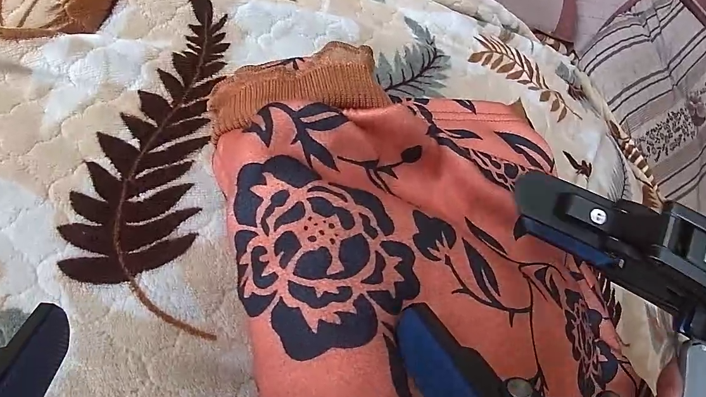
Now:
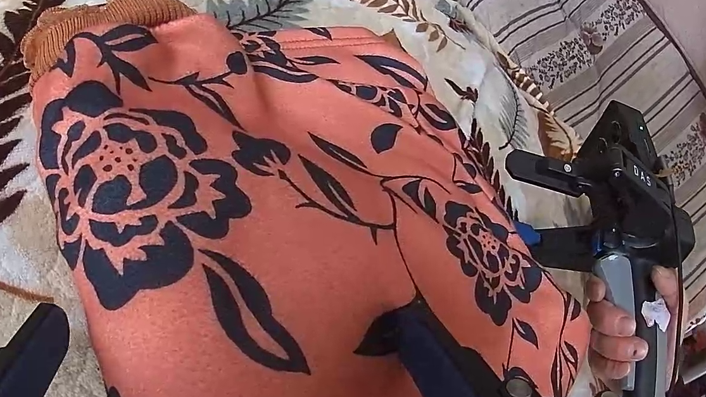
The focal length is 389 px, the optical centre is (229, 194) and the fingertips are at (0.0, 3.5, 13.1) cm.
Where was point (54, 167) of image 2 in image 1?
[251, 225]
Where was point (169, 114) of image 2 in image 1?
[362, 193]
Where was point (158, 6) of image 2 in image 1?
[350, 86]
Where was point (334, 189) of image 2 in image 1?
[485, 275]
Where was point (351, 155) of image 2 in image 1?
[494, 240]
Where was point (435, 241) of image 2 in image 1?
[558, 326]
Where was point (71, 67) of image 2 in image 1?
[268, 136]
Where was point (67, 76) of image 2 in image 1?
[265, 144]
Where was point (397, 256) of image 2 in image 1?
[529, 339]
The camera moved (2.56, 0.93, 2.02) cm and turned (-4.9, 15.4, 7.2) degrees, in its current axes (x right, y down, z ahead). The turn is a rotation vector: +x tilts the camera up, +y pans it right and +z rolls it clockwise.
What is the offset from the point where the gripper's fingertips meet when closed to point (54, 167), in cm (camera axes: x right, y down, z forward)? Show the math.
Same point in image 1: (251, 225)
Lens distortion: too large to triangulate
Depth by eye ≈ 11.5 cm
Right of the camera ≈ -5.6 cm
Down from the camera ≈ -0.9 cm
Offset = (right, down, depth) − fingertips = (-5.6, -0.9, 11.5) − (0.0, 3.5, 13.1) = (-5.6, -4.4, -1.6) cm
Between the fingers? no
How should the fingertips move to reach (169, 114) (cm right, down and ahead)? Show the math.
Same point in image 1: (362, 193)
Lens distortion: too large to triangulate
Depth by eye ≈ 12.1 cm
Right of the camera = (x − centre x) × depth ÷ focal length = (169 − 229) × 12.1 ÷ 389 = -1.9 cm
Down from the camera = (y − centre y) × depth ÷ focal length = (114 − 194) × 12.1 ÷ 389 = -2.5 cm
Offset = (right, down, depth) − fingertips = (-1.9, -2.5, 12.1) − (0.0, 3.5, 13.1) = (-1.9, -6.0, -1.0) cm
Between the fingers? no
